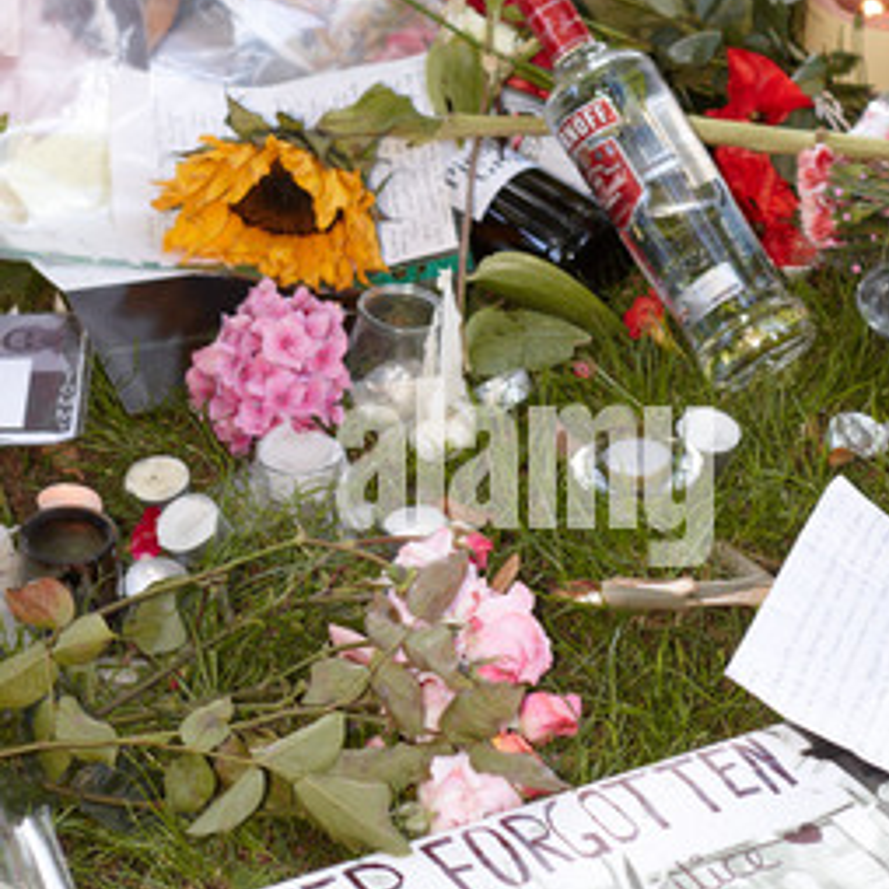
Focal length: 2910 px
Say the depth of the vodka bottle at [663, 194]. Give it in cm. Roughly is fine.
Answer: 166 cm
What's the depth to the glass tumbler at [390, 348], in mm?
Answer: 1638 mm
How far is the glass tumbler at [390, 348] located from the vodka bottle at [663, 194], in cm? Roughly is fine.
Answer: 18 cm
